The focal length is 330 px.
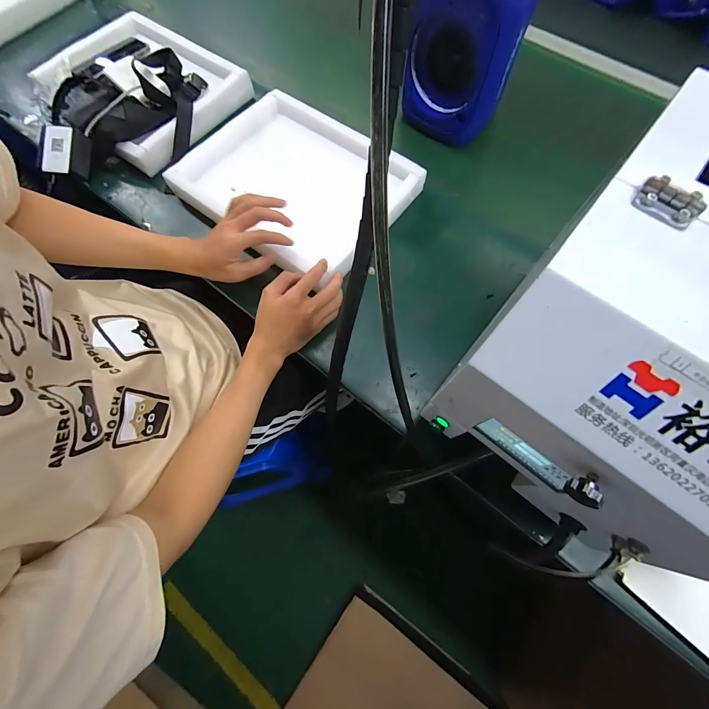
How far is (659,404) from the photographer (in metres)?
0.205

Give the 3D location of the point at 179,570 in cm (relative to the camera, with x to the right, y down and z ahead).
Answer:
(-61.0, 75.2, 114.4)

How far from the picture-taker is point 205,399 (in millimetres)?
478

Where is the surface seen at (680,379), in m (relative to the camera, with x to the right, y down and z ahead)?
(0.195, 0.015, 0.197)

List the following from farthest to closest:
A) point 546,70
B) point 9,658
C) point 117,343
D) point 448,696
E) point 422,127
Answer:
1. point 448,696
2. point 546,70
3. point 422,127
4. point 117,343
5. point 9,658

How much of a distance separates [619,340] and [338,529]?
130.5 centimetres

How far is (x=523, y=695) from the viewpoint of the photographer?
2.888ft

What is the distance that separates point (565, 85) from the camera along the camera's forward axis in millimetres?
802

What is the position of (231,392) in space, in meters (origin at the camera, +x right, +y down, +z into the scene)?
(-0.169, 0.053, 0.454)

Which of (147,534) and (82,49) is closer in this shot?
(147,534)

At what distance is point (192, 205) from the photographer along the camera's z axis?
22.68 inches

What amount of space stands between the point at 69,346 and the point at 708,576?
23.44 inches

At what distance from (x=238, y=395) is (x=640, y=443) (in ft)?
1.377

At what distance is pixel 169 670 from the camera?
3.247ft

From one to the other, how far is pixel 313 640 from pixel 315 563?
0.217 metres

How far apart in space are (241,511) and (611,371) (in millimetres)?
1381

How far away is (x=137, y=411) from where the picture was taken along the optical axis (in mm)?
375

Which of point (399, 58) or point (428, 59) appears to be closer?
point (399, 58)

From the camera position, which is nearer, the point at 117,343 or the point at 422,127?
the point at 117,343

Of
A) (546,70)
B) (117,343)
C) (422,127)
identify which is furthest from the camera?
(546,70)

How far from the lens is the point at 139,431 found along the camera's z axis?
382 mm

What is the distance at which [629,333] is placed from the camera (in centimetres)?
20.2

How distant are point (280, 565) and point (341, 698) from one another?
1.353 ft
